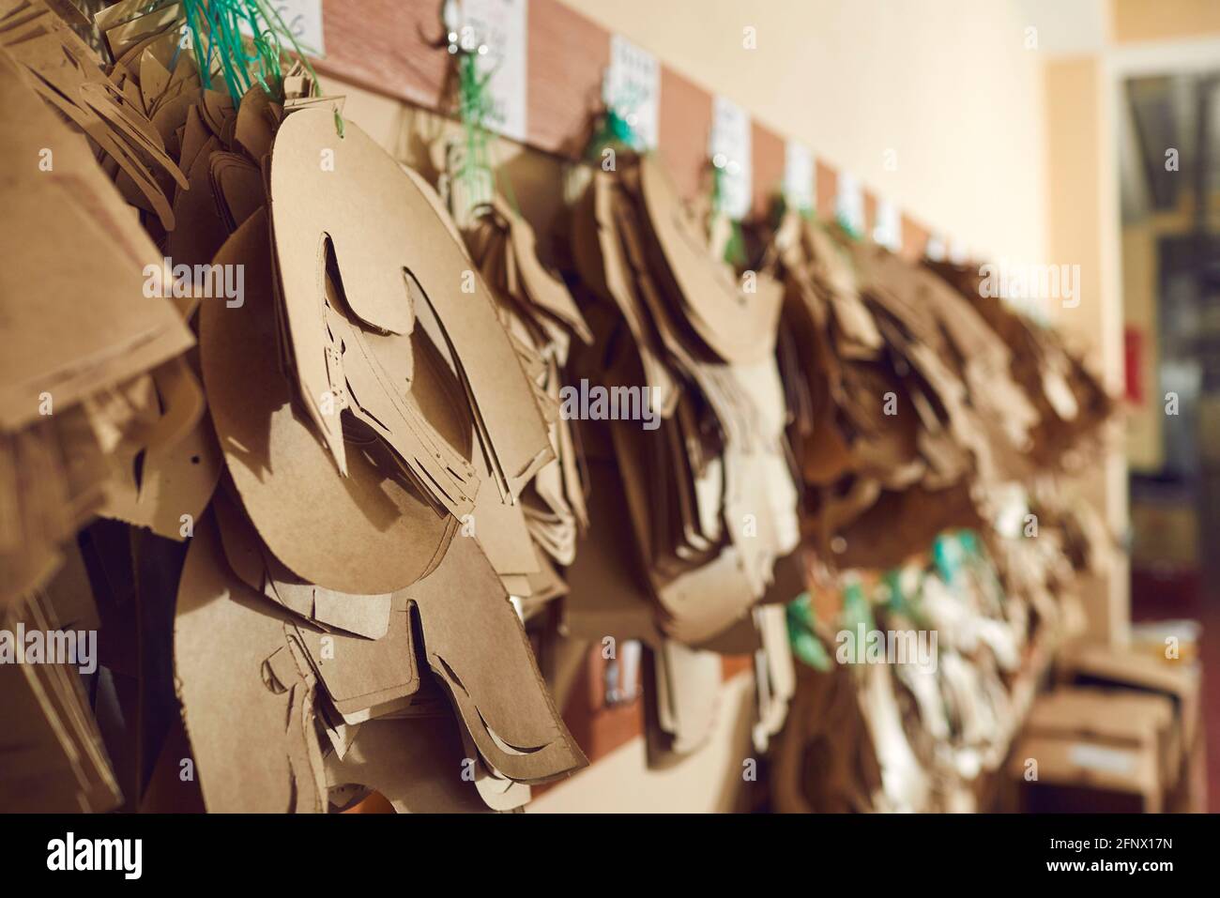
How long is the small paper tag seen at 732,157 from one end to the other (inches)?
5.5
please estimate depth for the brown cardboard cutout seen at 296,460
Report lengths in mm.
1093
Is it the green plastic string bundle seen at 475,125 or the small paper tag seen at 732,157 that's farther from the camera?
small paper tag
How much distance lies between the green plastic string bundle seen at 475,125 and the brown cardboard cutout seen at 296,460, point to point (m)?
0.466
